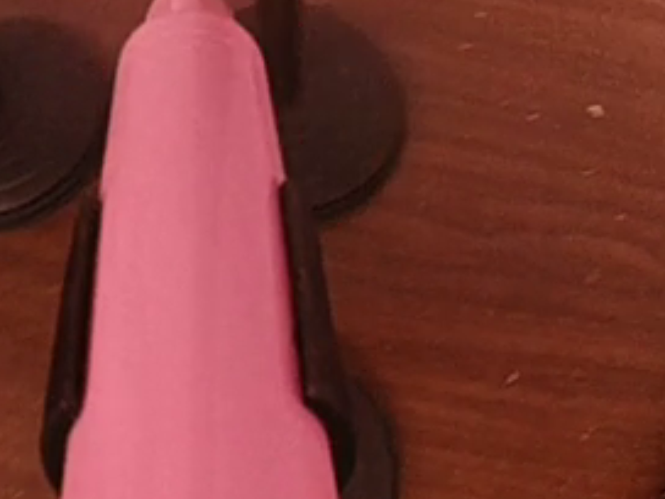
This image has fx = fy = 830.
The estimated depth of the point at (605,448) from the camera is 32 centimeters.
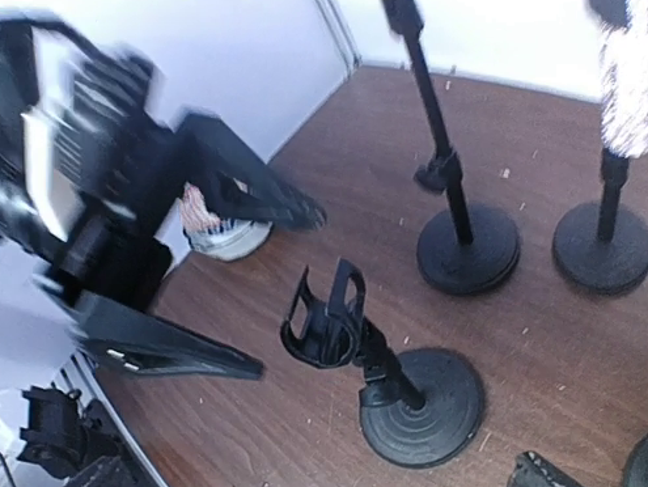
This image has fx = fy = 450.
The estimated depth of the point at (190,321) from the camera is 56 centimeters.
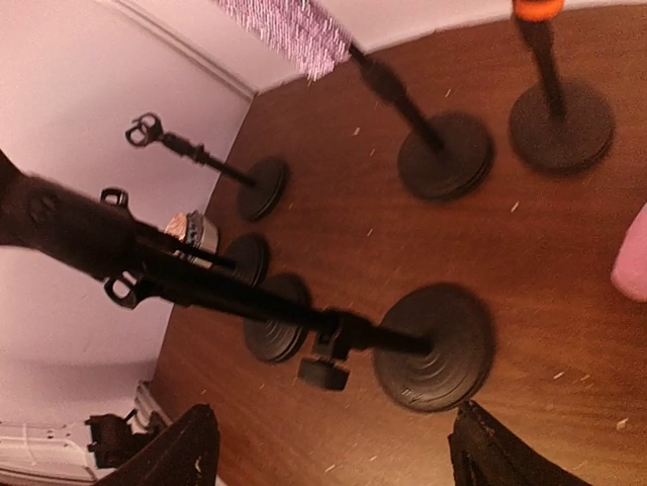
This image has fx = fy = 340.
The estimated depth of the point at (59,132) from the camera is 49 centimeters.
